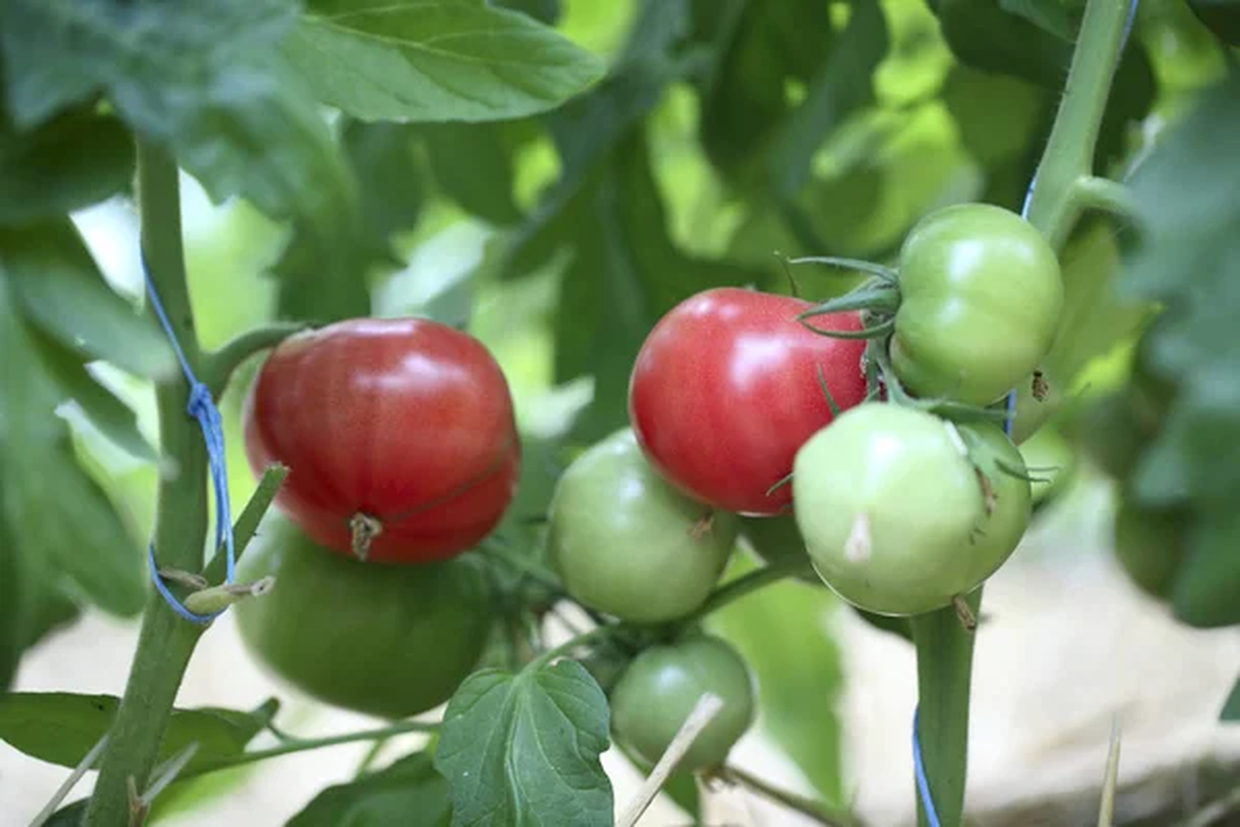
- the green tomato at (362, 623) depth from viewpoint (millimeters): 577
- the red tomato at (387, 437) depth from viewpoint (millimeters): 531
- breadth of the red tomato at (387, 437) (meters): 0.08
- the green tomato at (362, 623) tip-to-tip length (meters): 0.07
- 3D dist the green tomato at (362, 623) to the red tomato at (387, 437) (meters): 0.07
